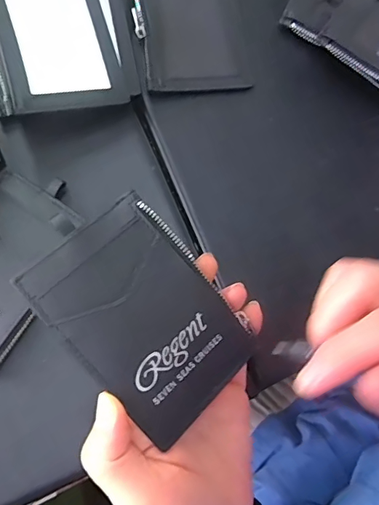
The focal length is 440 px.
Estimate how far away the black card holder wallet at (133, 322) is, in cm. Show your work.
Edges: (72, 235), (217, 396)
True span ≈ 10.8 cm
Span in the image = √((217 - 72)² + (396 - 235)²) = 217 px
Depth = focal length · true span / span in the image = 440 · 10.8 / 217 = 21.9 cm
